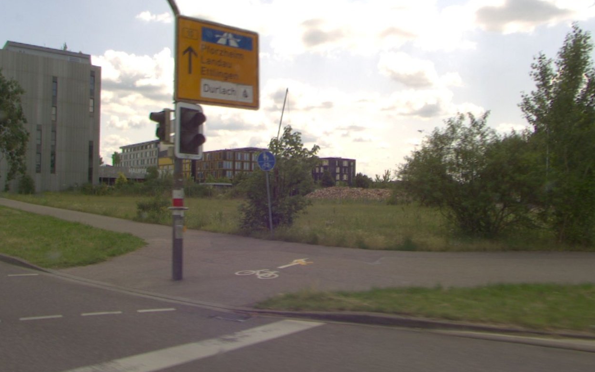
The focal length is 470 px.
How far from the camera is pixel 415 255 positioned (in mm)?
12019

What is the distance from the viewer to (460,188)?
567 inches

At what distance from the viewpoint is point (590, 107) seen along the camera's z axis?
14328mm

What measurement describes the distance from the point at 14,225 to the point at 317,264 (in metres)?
14.1

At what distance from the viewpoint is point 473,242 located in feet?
45.5

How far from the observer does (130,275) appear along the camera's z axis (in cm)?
922

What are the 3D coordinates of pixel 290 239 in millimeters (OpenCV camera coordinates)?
(-208, 1556, 14335)

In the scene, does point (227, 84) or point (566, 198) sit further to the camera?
point (566, 198)

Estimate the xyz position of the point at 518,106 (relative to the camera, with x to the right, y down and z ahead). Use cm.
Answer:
(706, -246, 1516)

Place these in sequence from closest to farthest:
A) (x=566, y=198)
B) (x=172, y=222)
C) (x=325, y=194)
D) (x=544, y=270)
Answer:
1. (x=544, y=270)
2. (x=566, y=198)
3. (x=172, y=222)
4. (x=325, y=194)

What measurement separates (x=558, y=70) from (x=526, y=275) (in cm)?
798

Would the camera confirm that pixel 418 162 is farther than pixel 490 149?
Yes

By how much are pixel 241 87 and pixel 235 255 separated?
170 inches

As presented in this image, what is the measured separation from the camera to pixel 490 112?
1500cm

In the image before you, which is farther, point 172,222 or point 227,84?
point 172,222

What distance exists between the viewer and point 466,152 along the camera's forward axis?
559 inches

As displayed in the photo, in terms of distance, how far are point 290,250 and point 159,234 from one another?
599 cm

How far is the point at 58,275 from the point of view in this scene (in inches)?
358

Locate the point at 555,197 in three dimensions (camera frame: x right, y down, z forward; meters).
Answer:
(8.02, 0.33, 14.76)

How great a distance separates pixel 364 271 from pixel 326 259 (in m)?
1.48

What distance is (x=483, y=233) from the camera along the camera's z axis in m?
14.6

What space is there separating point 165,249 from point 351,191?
5947 cm

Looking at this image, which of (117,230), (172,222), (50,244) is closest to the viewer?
(50,244)
